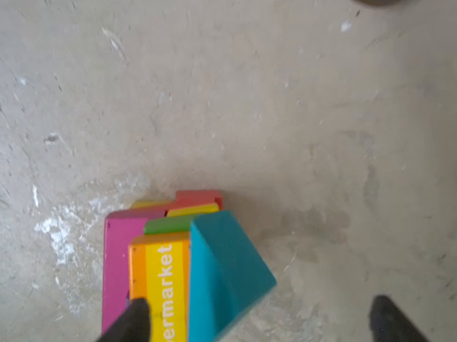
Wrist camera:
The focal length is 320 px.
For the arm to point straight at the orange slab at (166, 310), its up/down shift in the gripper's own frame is 4 cm down.
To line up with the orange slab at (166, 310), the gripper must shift left.
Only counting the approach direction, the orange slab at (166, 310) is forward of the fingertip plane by 3 cm.
